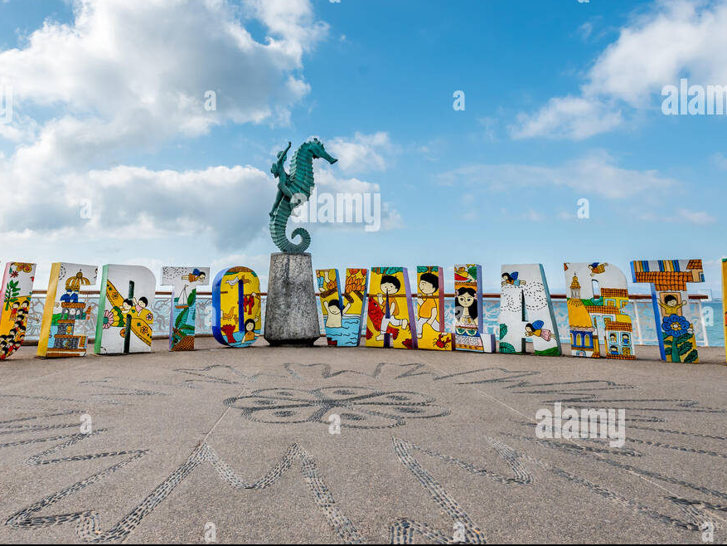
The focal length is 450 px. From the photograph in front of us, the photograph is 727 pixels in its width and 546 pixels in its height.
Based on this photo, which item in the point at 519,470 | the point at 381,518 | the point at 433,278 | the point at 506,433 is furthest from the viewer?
the point at 433,278

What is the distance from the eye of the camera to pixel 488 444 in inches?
134

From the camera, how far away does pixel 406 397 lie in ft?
16.7

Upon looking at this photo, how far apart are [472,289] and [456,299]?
0.41 m

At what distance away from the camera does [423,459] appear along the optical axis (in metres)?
3.05

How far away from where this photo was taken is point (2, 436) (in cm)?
338

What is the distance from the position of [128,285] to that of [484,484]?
8496 millimetres

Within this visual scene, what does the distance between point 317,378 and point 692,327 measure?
6.89 metres

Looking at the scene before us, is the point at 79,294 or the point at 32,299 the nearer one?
the point at 79,294

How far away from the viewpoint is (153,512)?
2157 mm

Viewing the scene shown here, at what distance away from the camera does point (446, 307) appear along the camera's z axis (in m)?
10.2

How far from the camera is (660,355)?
30.1ft

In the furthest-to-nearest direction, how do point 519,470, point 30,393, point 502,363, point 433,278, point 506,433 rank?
1. point 433,278
2. point 502,363
3. point 30,393
4. point 506,433
5. point 519,470

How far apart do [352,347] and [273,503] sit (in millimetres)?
8101

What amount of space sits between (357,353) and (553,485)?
664cm

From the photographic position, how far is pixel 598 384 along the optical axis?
6.09 metres

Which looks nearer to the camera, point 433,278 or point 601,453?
point 601,453

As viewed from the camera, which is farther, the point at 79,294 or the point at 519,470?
the point at 79,294

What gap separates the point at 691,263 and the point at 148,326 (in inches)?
412

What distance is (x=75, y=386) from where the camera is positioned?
5438 millimetres

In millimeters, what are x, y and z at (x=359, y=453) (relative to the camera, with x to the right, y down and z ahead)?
(-38, 1225, 3145)

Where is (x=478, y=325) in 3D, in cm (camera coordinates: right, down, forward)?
(241, 110, 976)

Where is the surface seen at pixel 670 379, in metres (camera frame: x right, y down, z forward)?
(4.17, 1.44, 6.53)
